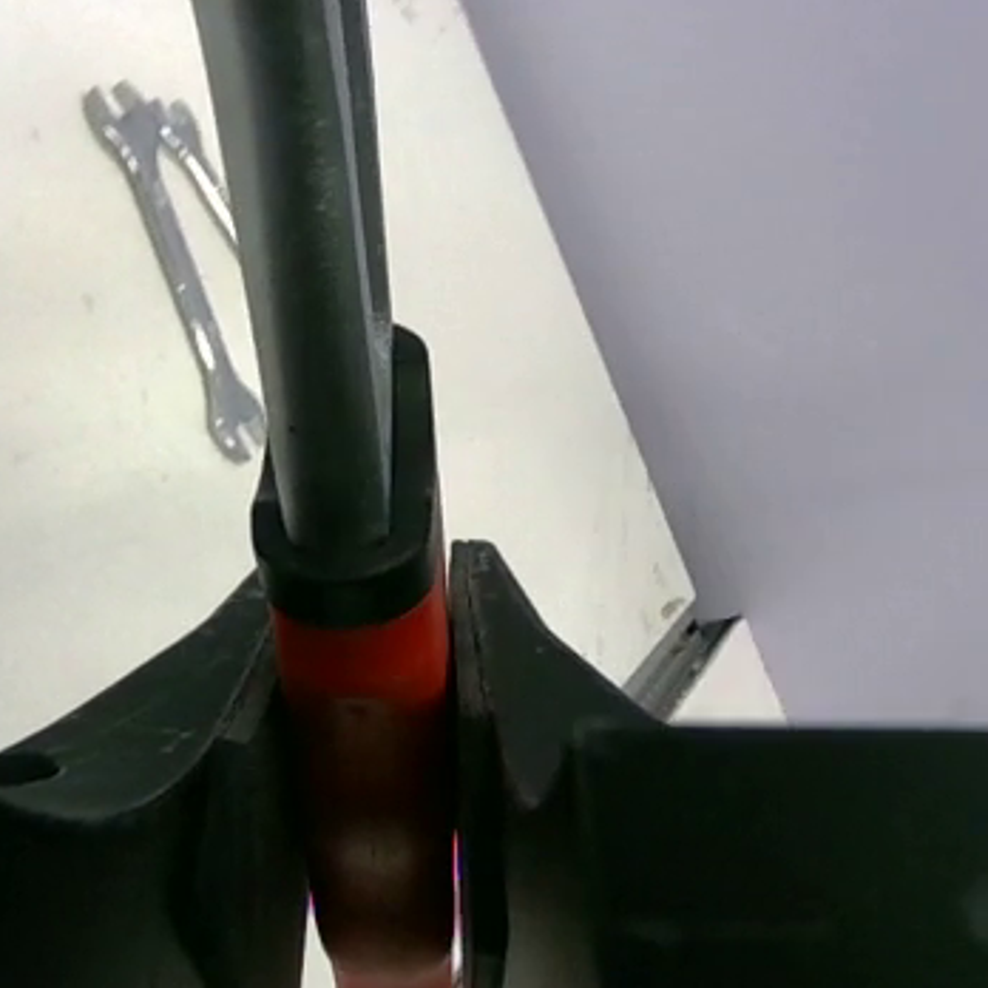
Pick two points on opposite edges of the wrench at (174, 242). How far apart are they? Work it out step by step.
Physical size ≈ 15.4 cm
Edges: (114, 89), (255, 449)
Size in pixels = √((255 - 114)² + (449 - 89)²) = 387 px
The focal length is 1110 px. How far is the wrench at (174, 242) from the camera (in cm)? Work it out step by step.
Depth = focal length × physical size / size in pixels = 1110 × 15.4 / 387 = 44.2 cm
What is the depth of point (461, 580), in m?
0.124
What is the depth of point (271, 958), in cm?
8.3
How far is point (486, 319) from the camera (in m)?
0.654
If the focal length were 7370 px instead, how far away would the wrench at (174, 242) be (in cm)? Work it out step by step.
Depth = focal length × physical size / size in pixels = 7370 × 15.4 / 387 = 293.3 cm
